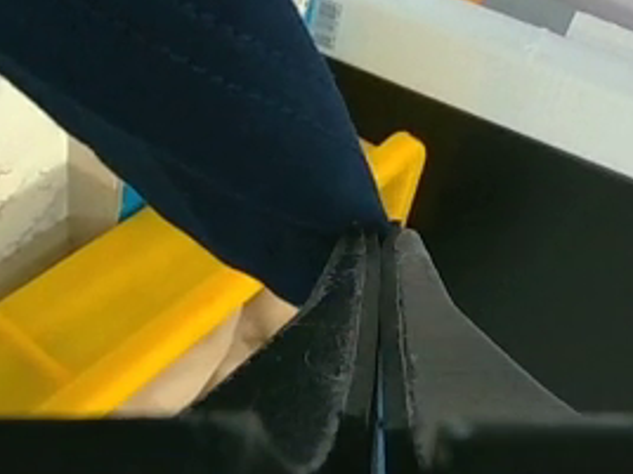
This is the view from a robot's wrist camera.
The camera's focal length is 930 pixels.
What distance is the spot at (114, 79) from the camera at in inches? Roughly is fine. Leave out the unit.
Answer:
7
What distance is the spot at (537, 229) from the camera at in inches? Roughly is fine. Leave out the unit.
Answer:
17
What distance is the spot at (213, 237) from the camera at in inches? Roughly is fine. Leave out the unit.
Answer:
7
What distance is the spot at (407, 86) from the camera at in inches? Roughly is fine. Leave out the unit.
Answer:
17
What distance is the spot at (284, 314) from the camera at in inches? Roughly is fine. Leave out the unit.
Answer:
16
